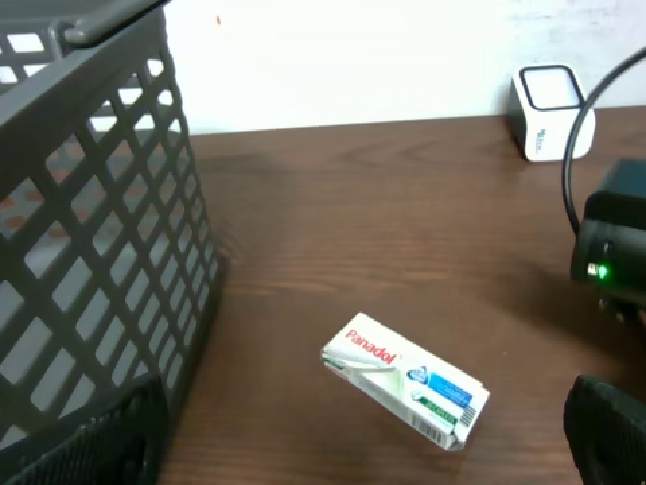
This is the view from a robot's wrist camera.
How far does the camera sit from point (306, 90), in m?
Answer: Close to 0.660 meters.
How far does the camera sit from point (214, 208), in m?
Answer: Close to 0.565 meters.
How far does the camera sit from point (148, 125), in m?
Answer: Close to 0.304 meters.
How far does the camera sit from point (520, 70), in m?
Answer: Close to 0.565 meters.
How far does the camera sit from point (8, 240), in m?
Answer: Close to 0.175 meters.
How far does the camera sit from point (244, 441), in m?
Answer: Close to 0.338 meters.
